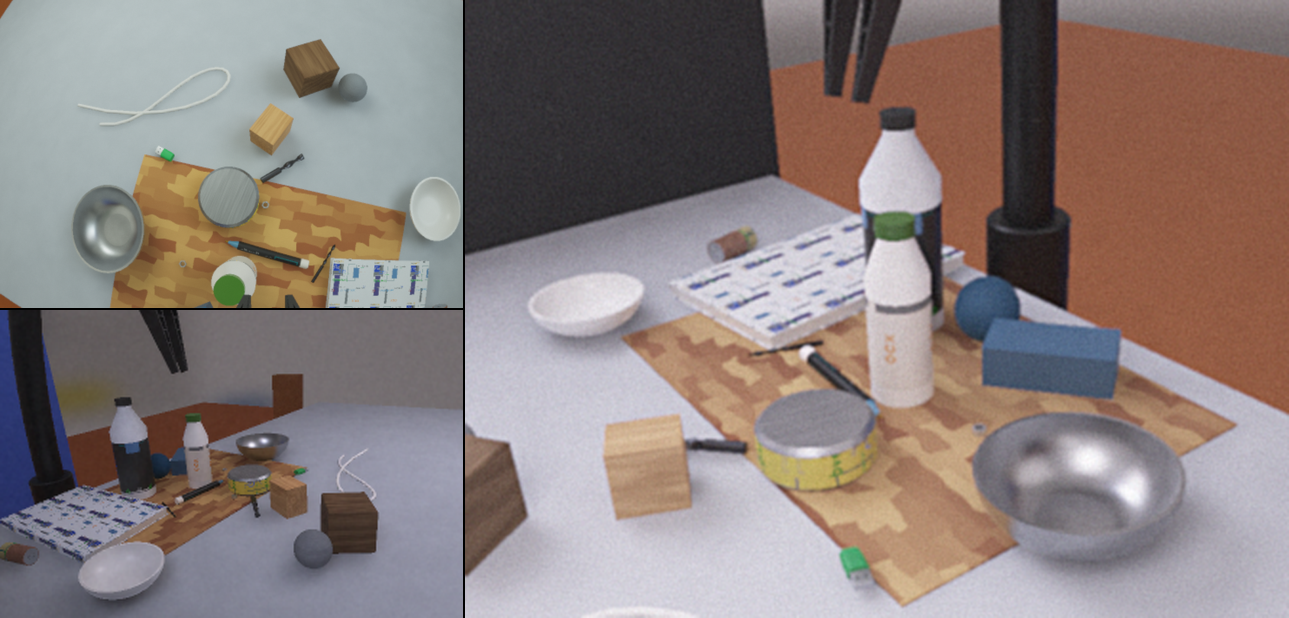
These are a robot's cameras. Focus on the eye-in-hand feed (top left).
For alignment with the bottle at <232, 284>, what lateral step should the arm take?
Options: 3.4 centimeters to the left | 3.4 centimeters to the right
3.4 centimeters to the left
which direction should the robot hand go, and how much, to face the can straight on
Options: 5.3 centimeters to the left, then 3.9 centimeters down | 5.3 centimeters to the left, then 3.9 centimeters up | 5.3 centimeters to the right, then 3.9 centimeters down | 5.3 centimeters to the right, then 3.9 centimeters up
5.3 centimeters to the left, then 3.9 centimeters up
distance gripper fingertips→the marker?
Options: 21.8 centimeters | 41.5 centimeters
21.8 centimeters
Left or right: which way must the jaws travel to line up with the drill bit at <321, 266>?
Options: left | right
right
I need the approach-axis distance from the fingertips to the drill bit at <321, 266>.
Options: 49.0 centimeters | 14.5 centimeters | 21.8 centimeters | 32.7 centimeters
21.8 centimeters
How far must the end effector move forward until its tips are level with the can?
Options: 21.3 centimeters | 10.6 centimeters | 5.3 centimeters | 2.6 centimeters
21.3 centimeters
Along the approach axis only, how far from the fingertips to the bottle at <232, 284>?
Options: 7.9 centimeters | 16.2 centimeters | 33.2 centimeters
7.9 centimeters
